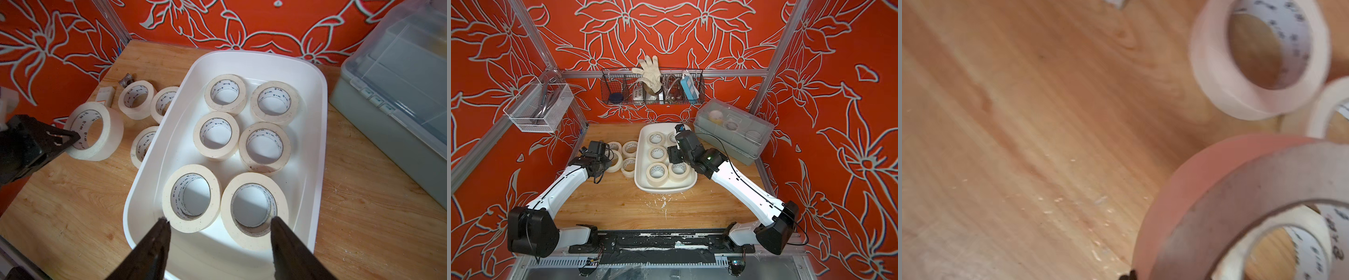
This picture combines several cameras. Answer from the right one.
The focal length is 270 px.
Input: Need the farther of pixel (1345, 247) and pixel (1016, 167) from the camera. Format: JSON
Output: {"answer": "pixel (1016, 167)"}
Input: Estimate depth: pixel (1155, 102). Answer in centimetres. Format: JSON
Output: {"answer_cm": 22.4}
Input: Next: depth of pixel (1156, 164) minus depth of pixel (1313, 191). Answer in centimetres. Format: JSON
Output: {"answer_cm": 14.9}
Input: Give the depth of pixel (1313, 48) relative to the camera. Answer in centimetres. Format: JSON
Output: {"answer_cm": 20.6}
